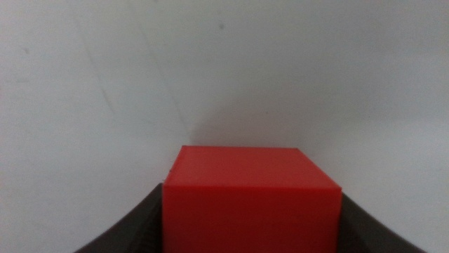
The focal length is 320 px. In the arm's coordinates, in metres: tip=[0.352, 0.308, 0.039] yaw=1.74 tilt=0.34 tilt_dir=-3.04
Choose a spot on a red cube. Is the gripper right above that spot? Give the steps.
Red cube: pixel (251, 199)
Where the gripper would land: (242, 210)
Gap right in the image ≈ 0.002 m
Gap up in the image ≈ 0.009 m
Image right, in the arm's axes = (cos(yaw), sin(yaw)) = (cos(1.74), sin(1.74)) = (-0.168, 0.986)
Image up, in the arm's axes = (-sin(yaw), cos(yaw)) = (-0.986, -0.168)
Move = gap right * image right + gap up * image up = 0.002 * (-0.168, 0.986) + 0.009 * (-0.986, -0.168) = (-0.009, 0.000) m
New position = tip + move = (0.352, 0.308) + (-0.009, 0.000) = (0.343, 0.308) m
Length of the move = sqrt((-0.009)^2 + 0.000^2) = 0.009 m
Lined up (within 0.02 m)? 0.009 < 0.02, so yes
